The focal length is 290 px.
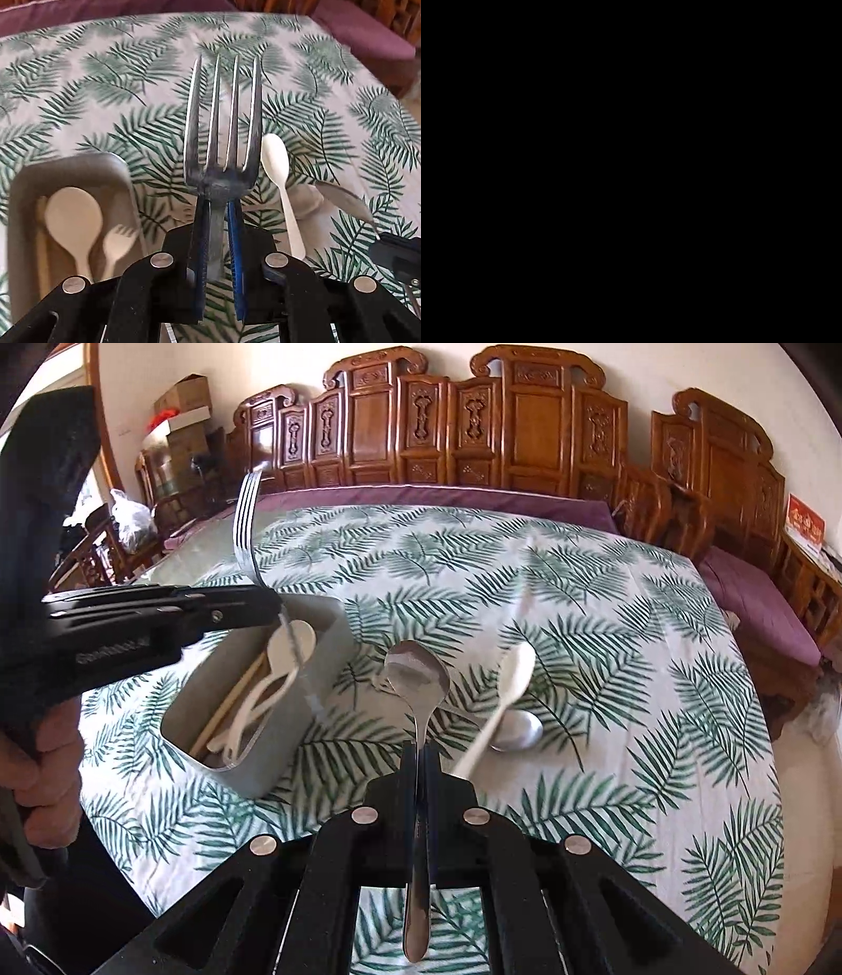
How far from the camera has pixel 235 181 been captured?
119 millimetres

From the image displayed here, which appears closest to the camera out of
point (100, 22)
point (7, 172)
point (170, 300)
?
point (170, 300)

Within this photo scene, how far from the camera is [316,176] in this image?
0.343 meters

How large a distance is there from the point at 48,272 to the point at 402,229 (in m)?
0.404

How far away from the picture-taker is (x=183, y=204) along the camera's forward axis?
0.301 meters

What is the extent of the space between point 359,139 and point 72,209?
1.304ft

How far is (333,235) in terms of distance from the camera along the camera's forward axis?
11.58 inches

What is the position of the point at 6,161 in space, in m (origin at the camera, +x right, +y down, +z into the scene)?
(-0.261, -0.004, 0.299)

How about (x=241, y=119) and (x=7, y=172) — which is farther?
(x=241, y=119)

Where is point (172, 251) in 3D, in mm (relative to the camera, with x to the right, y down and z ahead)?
(-13, 28, 95)

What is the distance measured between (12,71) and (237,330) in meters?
0.531

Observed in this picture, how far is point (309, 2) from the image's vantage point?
28.42 inches

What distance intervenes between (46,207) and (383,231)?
0.387 meters

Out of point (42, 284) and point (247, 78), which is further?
point (247, 78)

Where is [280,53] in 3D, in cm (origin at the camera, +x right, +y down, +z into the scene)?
(13.9, -23.0, 51.8)

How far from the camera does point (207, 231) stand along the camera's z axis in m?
0.103

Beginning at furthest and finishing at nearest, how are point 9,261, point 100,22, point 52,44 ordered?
point 100,22, point 52,44, point 9,261

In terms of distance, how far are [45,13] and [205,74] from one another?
801 millimetres

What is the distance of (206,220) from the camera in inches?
4.26

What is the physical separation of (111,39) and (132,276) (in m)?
0.532

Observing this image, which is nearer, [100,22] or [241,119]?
[241,119]

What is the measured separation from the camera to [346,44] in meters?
0.831

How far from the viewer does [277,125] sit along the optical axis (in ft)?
1.280
